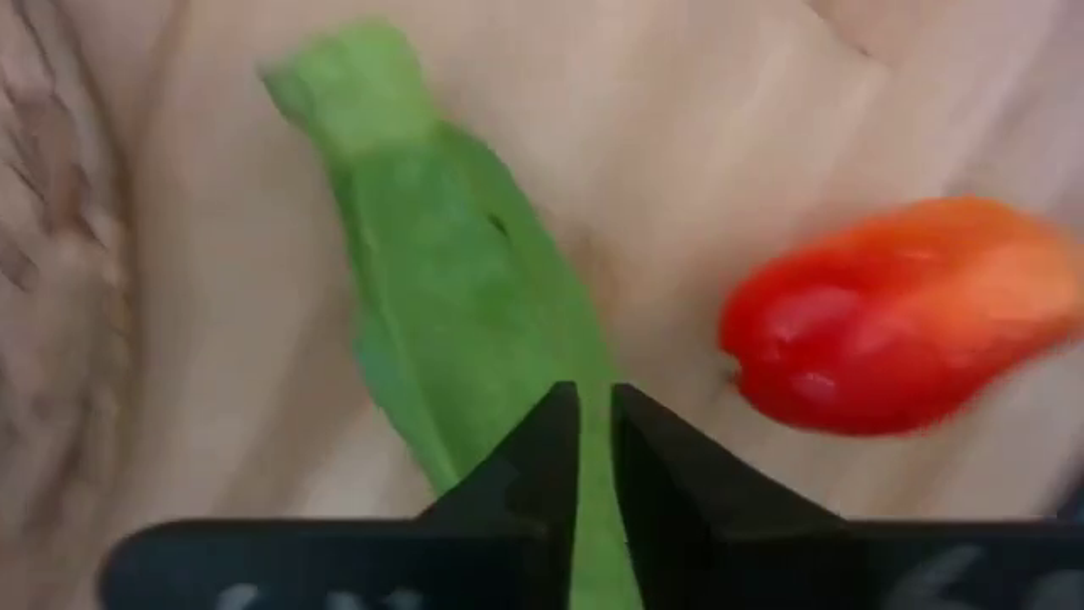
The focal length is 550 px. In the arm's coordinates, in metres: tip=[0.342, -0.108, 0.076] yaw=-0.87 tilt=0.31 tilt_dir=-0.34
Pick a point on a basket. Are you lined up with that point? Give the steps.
Basket: at (55, 322)
Going straight down, the gripper lands at: (547, 356)
Gap right in the image ≈ -0.123 m
Gap up in the image ≈ 0.011 m
Image right, in the arm's axes = (cos(yaw), sin(yaw)) = (cos(-0.87), sin(-0.87)) = (0.645, -0.764)
Image up, in the arm's axes = (-sin(yaw), cos(yaw)) = (0.764, 0.645)
Move = gap right · image right + gap up · image up = -0.123 · (0.645, -0.764) + 0.011 · (0.764, 0.645) = (-0.071, 0.101) m
New position = tip + move = (0.342, -0.108) + (-0.071, 0.101) = (0.271, -0.007) m
Distance to move = √((-0.071)² + 0.101²) = 0.123 m
Lined up (within 0.02 m)? 0.123 ≥ 0.02, so no
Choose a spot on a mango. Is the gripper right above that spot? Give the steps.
Mango: at (898, 314)
Going straight down, the gripper lands at: (547, 356)
Gap right in the image ≈ 0.088 m
Gap up in the image ≈ 0.011 m
Image right, in the arm's axes = (cos(yaw), sin(yaw)) = (cos(-0.87), sin(-0.87)) = (0.645, -0.764)
Image up, in the arm's axes = (-sin(yaw), cos(yaw)) = (0.764, 0.645)
Move = gap right · image right + gap up · image up = 0.088 · (0.645, -0.764) + 0.011 · (0.764, 0.645) = (0.065, -0.060) m
New position = tip + move = (0.342, -0.108) + (0.065, -0.060) = (0.407, -0.168) m
Distance to move = √(0.065² + (-0.060)²) = 0.088 m
Lined up (within 0.02 m)? 0.088 ≥ 0.02, so no
